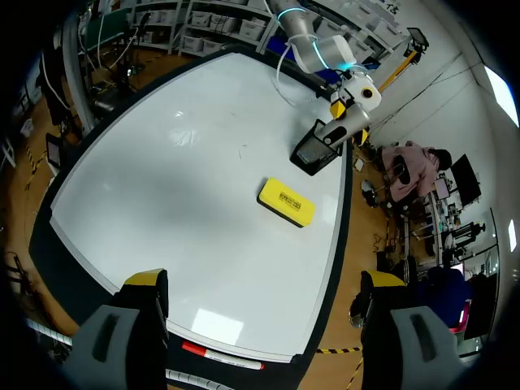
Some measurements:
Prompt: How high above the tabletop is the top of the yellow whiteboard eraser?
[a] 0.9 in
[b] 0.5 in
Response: a

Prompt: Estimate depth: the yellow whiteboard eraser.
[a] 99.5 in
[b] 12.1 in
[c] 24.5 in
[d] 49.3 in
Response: b

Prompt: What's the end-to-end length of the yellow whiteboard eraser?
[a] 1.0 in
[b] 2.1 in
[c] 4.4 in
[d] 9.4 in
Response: c

